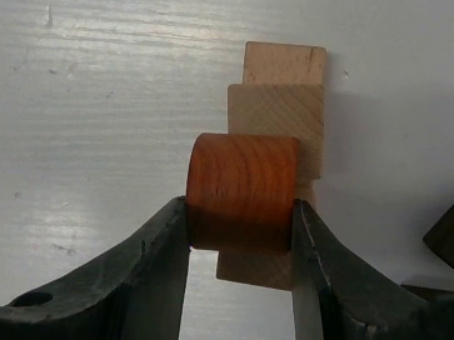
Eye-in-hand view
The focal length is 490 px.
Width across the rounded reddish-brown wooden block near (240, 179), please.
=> 0.031 metres
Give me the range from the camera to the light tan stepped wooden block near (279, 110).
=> 0.154 metres
